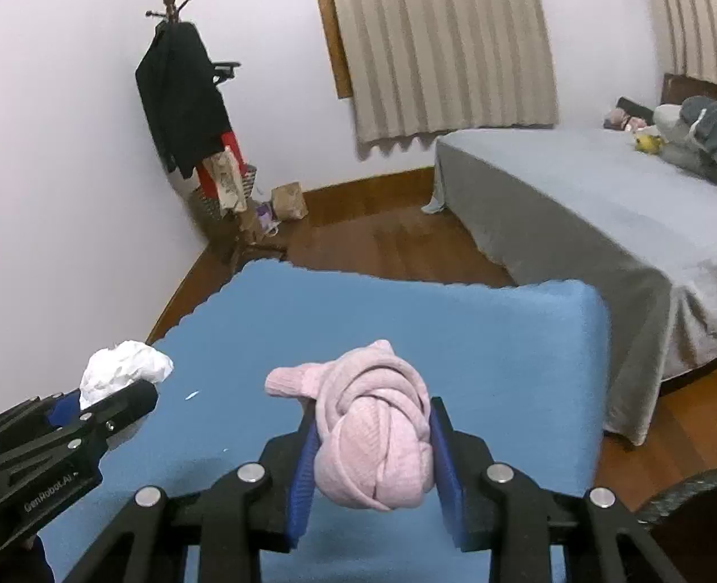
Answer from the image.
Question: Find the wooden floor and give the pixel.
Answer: (386, 241)

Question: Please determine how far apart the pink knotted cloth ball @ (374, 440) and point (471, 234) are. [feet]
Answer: 5.6

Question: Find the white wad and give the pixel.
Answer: (124, 368)

